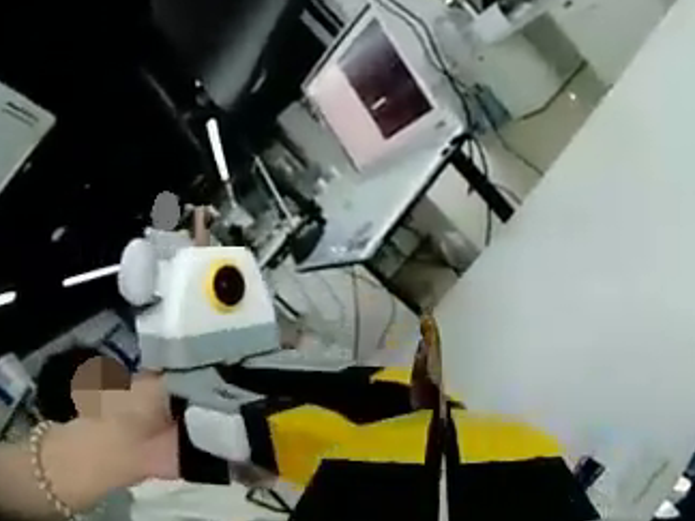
[INFO] camera-to-spot at pixel x=503, y=136 distance (mm): 3651
[INFO] distance from camera to the spot at pixel x=595, y=324 (mm): 328
[INFO] the spot at pixel x=185, y=251 distance to camera (mm): 240
[INFO] distance between the spot at pixel x=245, y=11 and the spot at pixel x=503, y=136 (mm): 3425
